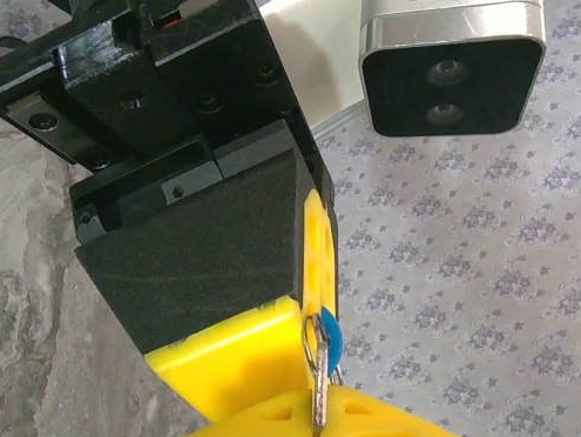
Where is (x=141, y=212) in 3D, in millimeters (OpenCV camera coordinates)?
(-39, -2, 121)

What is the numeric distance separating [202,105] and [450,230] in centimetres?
68.6

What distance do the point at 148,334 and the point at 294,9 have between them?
0.086 metres

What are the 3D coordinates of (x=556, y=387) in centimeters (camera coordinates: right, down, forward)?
(35.4, 22.4, 58.6)

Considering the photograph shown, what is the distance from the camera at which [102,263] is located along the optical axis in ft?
0.354

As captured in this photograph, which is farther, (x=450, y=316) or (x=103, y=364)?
(x=450, y=316)

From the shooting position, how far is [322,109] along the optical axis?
5.92 inches

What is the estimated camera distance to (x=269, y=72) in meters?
0.107

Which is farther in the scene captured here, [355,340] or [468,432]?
[355,340]

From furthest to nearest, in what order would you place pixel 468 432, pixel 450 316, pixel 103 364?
1. pixel 450 316
2. pixel 468 432
3. pixel 103 364

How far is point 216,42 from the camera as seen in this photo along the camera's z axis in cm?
9.5

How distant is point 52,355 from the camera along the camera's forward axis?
0.473 m

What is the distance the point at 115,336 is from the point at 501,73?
54.4 cm

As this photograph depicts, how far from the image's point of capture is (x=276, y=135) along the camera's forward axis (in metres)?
0.113

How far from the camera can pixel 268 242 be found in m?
0.099

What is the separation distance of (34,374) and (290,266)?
1.490ft

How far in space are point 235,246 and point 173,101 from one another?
0.121ft

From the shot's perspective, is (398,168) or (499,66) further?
(398,168)

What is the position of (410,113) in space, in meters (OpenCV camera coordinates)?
(0.033, -0.029, 0.127)

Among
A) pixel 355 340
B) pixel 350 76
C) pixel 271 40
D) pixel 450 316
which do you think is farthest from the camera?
pixel 355 340

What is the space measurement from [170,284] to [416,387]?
0.662 metres

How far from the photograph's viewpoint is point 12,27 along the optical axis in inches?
25.06

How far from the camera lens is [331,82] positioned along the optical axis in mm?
140
